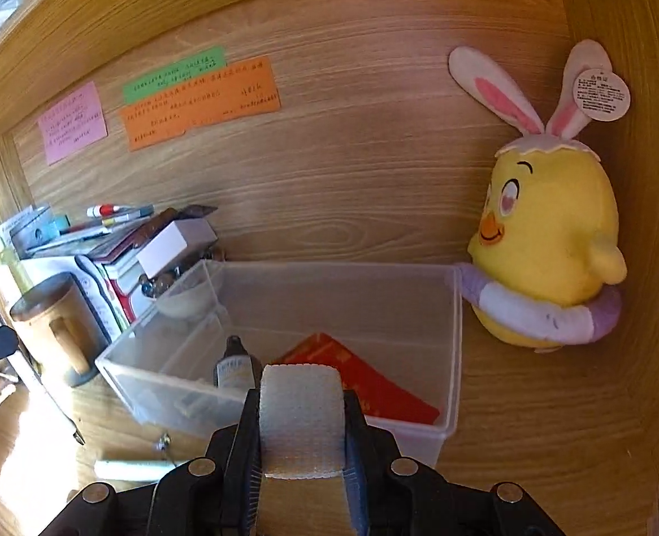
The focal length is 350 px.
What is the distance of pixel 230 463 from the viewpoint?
0.231 feet

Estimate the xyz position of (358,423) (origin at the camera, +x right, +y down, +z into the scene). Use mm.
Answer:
(9, 43, 91)

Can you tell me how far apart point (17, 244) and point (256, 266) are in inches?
14.52

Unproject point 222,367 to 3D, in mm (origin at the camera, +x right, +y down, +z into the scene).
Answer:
(-81, 75, 249)

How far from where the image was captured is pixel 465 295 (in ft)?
0.824

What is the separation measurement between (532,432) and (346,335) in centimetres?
19.3

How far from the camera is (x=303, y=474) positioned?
0.087 meters

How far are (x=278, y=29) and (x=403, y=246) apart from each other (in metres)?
0.277

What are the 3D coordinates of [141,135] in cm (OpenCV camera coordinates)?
(-23.3, -17.8, 37.7)

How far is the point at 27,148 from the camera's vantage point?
394 mm

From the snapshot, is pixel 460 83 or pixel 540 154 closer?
pixel 540 154

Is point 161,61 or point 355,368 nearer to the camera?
point 355,368

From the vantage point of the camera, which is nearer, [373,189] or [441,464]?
[441,464]

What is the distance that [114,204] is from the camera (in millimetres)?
419

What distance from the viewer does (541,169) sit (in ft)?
0.712

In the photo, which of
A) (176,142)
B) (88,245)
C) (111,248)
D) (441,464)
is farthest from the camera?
(176,142)

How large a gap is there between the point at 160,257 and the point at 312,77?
258 mm

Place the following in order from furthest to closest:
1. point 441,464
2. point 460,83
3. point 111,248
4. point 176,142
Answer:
point 176,142 → point 111,248 → point 460,83 → point 441,464

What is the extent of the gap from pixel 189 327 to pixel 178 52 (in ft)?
1.027

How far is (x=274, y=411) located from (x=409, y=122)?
319 mm

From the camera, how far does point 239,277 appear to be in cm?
34.7

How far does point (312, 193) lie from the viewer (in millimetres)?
386

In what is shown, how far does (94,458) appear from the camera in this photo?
0.223m
